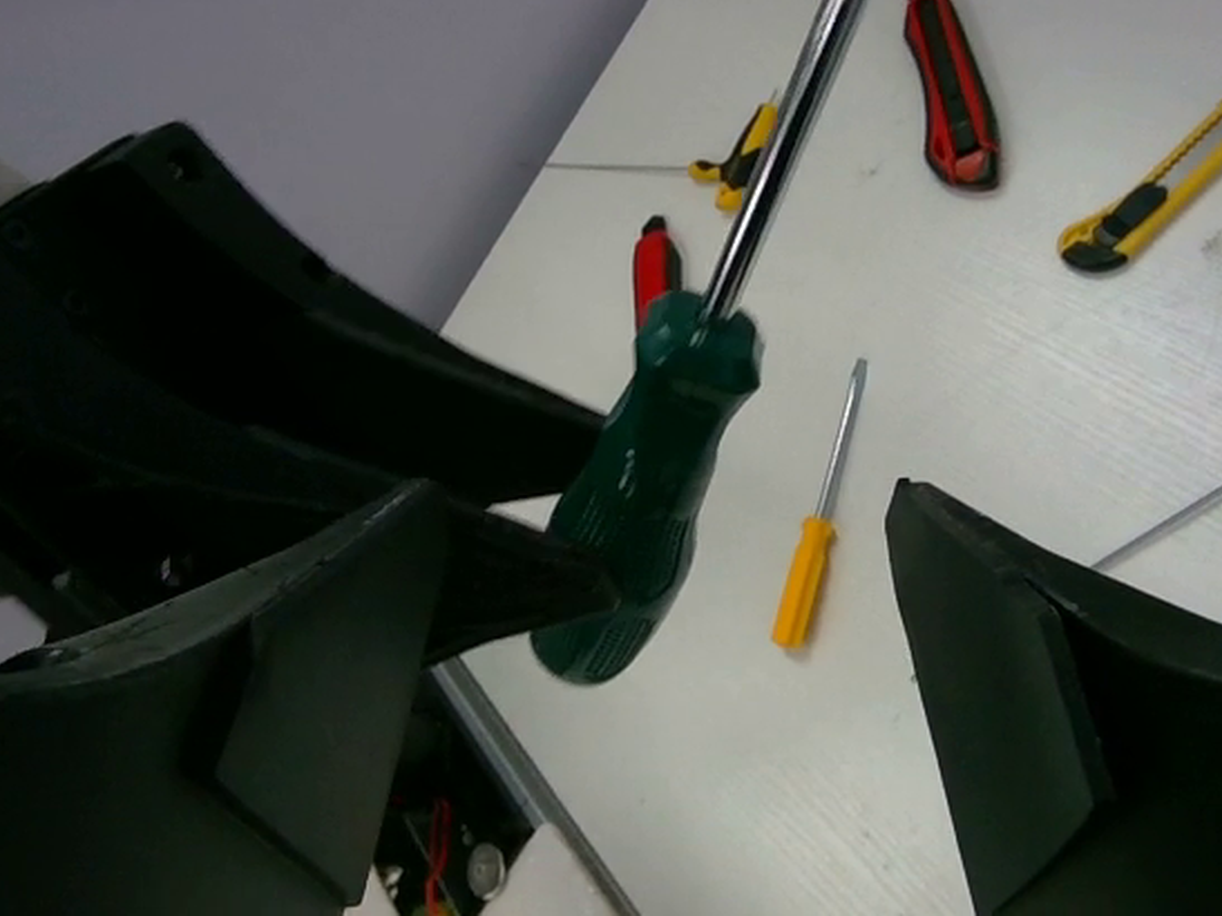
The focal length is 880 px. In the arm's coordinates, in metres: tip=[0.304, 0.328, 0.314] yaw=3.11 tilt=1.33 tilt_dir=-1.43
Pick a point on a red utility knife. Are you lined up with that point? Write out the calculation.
Red utility knife: at (950, 79)
Going straight down, the gripper lands at: (1079, 667)
Error right in the image: about -0.006 m
Error up in the image: about 0.315 m
Image right, in the arm's axes = (cos(yaw), sin(yaw)) = (cos(3.11), sin(3.11)) = (-1.000, 0.032)
Image up, in the arm's axes = (-sin(yaw), cos(yaw)) = (-0.032, -1.000)
Move = error right * image right + error up * image up = -0.006 * (-1.000, 0.032) + 0.315 * (-0.032, -1.000) = (-0.004, -0.315) m
Target = tip + move = (0.304, 0.328) + (-0.004, -0.315) = (0.300, 0.013) m
Length of the move = sqrt((-0.004)^2 + (-0.315)^2) = 0.315 m
Lined up (within 0.02 m)? 0.315 >= 0.02, so no
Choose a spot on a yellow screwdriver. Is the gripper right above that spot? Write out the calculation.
Yellow screwdriver: at (816, 537)
Going straight down, the gripper lands at: (1079, 667)
Error right in the image: about -0.113 m
Error up in the image: about 0.070 m
Image right, in the arm's axes = (cos(yaw), sin(yaw)) = (cos(3.11), sin(3.11)) = (-1.000, 0.032)
Image up, in the arm's axes = (-sin(yaw), cos(yaw)) = (-0.032, -1.000)
Move = error right * image right + error up * image up = -0.113 * (-1.000, 0.032) + 0.070 * (-0.032, -1.000) = (0.111, -0.074) m
Target = tip + move = (0.304, 0.328) + (0.111, -0.074) = (0.415, 0.254) m
Length of the move = sqrt(0.111^2 + (-0.074)^2) = 0.133 m
Lined up (within 0.02 m)? 0.133 >= 0.02, so no
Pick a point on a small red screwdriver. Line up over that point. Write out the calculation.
Small red screwdriver: at (653, 269)
Going straight down, the gripper lands at: (1079, 667)
Error right in the image: about -0.212 m
Error up in the image: about 0.262 m
Image right, in the arm's axes = (cos(yaw), sin(yaw)) = (cos(3.11), sin(3.11)) = (-1.000, 0.032)
Image up, in the arm's axes = (-sin(yaw), cos(yaw)) = (-0.032, -1.000)
Move = error right * image right + error up * image up = -0.212 * (-1.000, 0.032) + 0.262 * (-0.032, -1.000) = (0.204, -0.269) m
Target = tip + move = (0.304, 0.328) + (0.204, -0.269) = (0.508, 0.059) m
Length of the move = sqrt(0.204^2 + (-0.269)^2) = 0.338 m
Lined up before the move (within 0.02 m)? 0.338 >= 0.02, so no
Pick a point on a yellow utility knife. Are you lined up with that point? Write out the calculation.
Yellow utility knife: at (1180, 168)
Going straight down, the gripper lands at: (1079, 667)
Error right in the image: about 0.088 m
Error up in the image: about 0.221 m
Image right, in the arm's axes = (cos(yaw), sin(yaw)) = (cos(3.11), sin(3.11)) = (-1.000, 0.032)
Image up, in the arm's axes = (-sin(yaw), cos(yaw)) = (-0.032, -1.000)
Move = error right * image right + error up * image up = 0.088 * (-1.000, 0.032) + 0.221 * (-0.032, -1.000) = (-0.095, -0.218) m
Target = tip + move = (0.304, 0.328) + (-0.095, -0.218) = (0.209, 0.110) m
Length of the move = sqrt((-0.095)^2 + (-0.218)^2) = 0.238 m
Lined up (within 0.02 m)? 0.238 >= 0.02, so no
